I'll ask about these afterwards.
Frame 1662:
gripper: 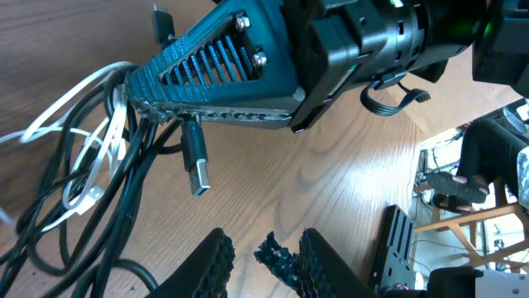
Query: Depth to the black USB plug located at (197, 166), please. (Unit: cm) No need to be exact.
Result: 12 centimeters
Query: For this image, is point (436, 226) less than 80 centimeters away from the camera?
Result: No
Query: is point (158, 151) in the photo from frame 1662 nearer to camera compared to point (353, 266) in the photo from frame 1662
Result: Yes
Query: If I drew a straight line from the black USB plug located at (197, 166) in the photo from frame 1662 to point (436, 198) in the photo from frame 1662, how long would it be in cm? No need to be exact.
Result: 216 centimeters
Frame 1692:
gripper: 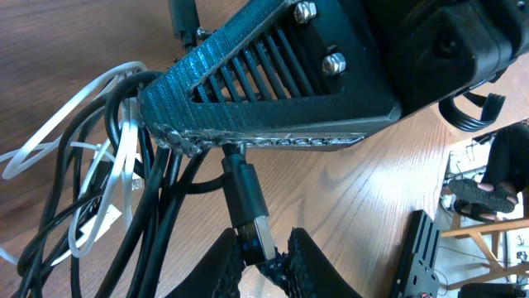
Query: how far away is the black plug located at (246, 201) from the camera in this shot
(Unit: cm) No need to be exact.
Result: 9 centimeters
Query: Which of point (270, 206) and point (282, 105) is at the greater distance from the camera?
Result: Point (270, 206)
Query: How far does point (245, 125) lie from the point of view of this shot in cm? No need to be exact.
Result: 8 centimeters
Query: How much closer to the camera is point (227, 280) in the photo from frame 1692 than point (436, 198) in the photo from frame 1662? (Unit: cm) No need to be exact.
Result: 180 centimeters
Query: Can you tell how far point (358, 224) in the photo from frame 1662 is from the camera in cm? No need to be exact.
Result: 49 centimeters
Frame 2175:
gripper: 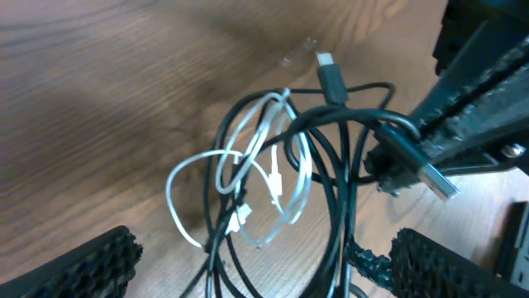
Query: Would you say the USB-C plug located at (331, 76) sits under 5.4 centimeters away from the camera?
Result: No
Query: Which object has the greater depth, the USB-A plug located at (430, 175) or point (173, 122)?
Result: Point (173, 122)
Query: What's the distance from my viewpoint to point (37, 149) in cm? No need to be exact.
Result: 24 centimeters
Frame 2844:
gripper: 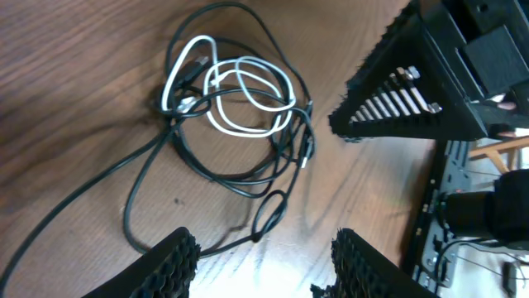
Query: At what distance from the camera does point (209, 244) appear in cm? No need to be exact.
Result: 26 centimeters
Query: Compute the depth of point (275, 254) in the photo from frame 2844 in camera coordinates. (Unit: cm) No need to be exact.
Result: 29 centimeters
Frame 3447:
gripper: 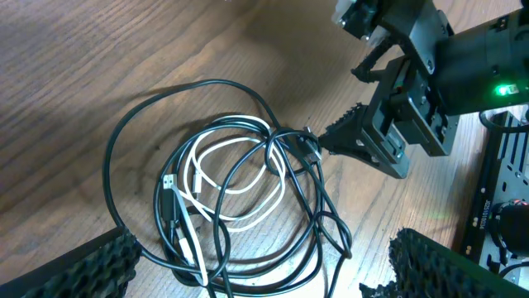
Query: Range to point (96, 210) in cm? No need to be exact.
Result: 22 centimeters
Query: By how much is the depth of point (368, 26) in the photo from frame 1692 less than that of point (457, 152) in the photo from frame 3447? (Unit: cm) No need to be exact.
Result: 31 centimeters
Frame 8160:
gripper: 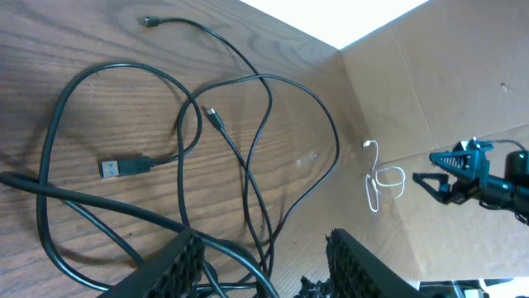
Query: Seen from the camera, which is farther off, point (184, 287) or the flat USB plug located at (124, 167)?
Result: The flat USB plug located at (124, 167)
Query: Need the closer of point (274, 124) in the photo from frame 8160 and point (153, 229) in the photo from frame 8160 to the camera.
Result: Point (153, 229) in the photo from frame 8160
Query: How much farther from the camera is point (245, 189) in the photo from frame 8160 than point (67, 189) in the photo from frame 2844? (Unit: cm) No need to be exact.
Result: 12 centimeters
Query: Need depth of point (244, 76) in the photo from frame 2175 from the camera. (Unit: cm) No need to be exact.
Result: 34 centimeters
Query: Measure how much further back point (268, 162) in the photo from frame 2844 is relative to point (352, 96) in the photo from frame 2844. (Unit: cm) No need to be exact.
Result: 15 centimeters
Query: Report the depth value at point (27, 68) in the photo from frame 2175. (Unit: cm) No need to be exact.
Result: 25 centimeters
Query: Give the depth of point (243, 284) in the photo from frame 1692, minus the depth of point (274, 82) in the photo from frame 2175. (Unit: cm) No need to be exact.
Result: -5 centimeters
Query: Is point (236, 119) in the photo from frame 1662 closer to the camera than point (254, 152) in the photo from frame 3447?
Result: Yes
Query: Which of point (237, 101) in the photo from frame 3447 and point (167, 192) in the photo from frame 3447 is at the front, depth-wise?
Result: Point (167, 192) in the photo from frame 3447
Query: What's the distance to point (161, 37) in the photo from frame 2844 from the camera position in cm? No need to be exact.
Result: 28 centimeters
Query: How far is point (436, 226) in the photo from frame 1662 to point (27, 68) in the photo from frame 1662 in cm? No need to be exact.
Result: 217 centimeters
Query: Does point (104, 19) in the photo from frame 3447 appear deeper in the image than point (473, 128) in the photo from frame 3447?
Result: No
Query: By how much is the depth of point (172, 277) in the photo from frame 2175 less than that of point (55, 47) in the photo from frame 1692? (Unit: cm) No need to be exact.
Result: 5 centimeters
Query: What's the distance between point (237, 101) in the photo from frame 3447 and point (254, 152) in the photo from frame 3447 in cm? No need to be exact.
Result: 6 centimeters
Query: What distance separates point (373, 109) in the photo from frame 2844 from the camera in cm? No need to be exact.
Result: 16 centimeters
